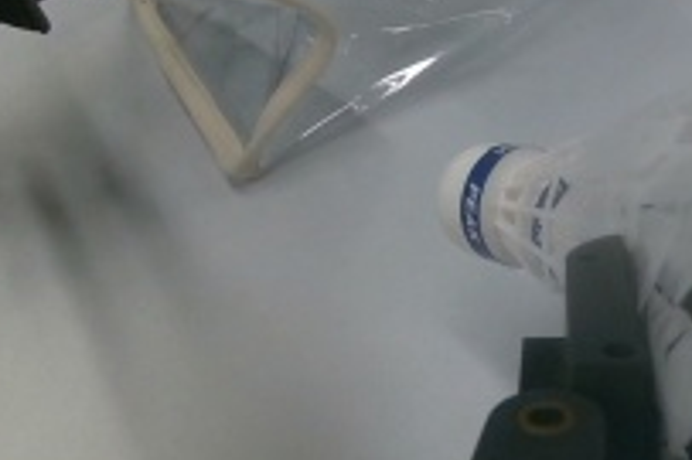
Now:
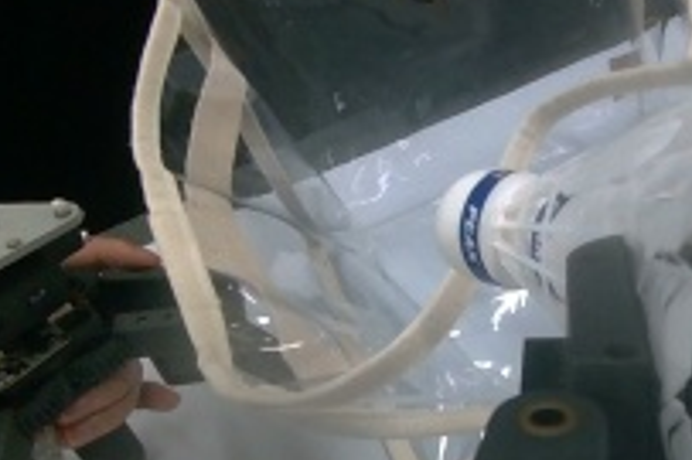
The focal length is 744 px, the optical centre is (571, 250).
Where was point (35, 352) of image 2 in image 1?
out of view
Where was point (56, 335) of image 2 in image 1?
out of view
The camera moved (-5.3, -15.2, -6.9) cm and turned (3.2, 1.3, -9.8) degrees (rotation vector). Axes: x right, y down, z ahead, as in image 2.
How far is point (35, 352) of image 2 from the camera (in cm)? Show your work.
In image 1: out of view, so can't triangulate
Estimated depth ≈ 28.5 cm
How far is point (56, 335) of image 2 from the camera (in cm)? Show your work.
In image 1: out of view, so can't triangulate
Estimated depth ≈ 29.1 cm
